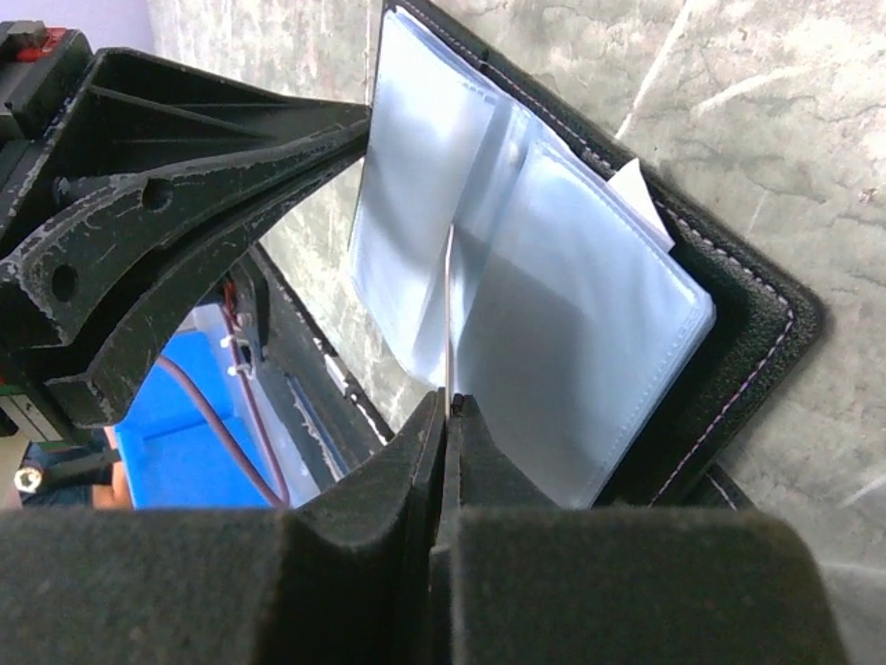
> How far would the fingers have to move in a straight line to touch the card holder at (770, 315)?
Approximately 77 mm.
